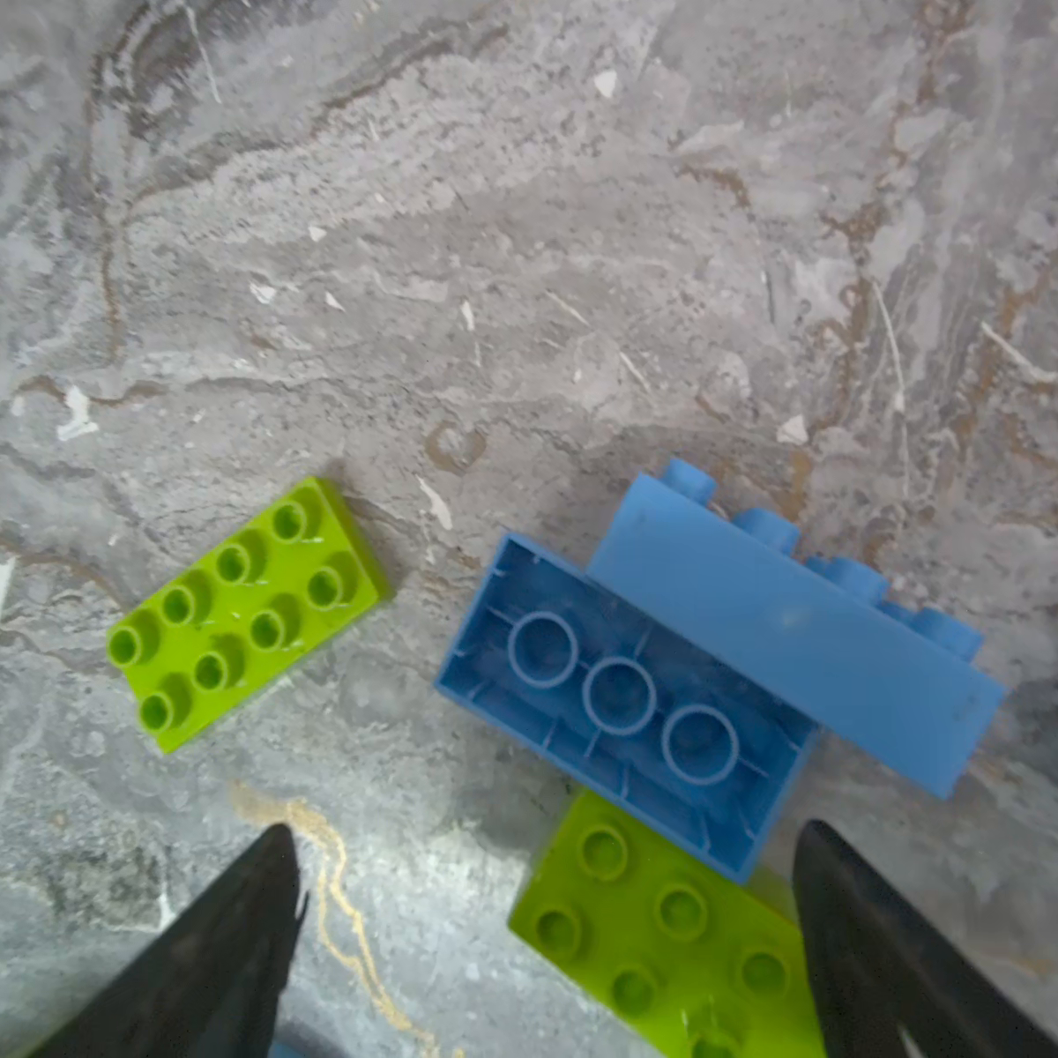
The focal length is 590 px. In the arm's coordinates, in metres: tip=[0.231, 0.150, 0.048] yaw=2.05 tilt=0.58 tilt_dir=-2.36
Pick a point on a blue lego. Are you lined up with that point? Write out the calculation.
Blue lego: pixel (564, 666)
Where the gripper would land: (574, 812)
Offset right in the picture: about -0.001 m
Offset up in the picture: about 0.026 m
Picture right, in the arm's axes = (cos(yaw), sin(yaw)) = (cos(2.05), sin(2.05)) = (-0.461, 0.887)
Picture up, in the arm's axes = (-sin(yaw), cos(yaw)) = (-0.887, -0.461)
Move = offset right * picture right + offset up * picture up = -0.001 * (-0.461, 0.887) + 0.026 * (-0.887, -0.461) = (-0.023, -0.013) m
Goal = tip + move = (0.231, 0.150) + (-0.023, -0.013) = (0.208, 0.137) m
Length of the move = sqrt((-0.023)^2 + (-0.013)^2) = 0.026 m
Lined up (within 0.02 m)? 0.026 >= 0.02, so no
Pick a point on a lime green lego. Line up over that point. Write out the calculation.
Lime green lego: pixel (288, 578)
Where the gripper would land: (574, 812)
Offset right in the picture: about -0.069 m
Offset up in the picture: about 0.041 m
Picture right, in the arm's axes = (cos(yaw), sin(yaw)) = (cos(2.05), sin(2.05)) = (-0.461, 0.887)
Picture up, in the arm's axes = (-sin(yaw), cos(yaw)) = (-0.887, -0.461)
Move = offset right * picture right + offset up * picture up = -0.069 * (-0.461, 0.887) + 0.041 * (-0.887, -0.461) = (-0.005, -0.080) m
Goal = tip + move = (0.231, 0.150) + (-0.005, -0.080) = (0.226, 0.070) m
Length of the move = sqrt((-0.005)^2 + (-0.080)^2) = 0.080 m
Already lined up (within 0.02 m)? 0.080 >= 0.02, so no
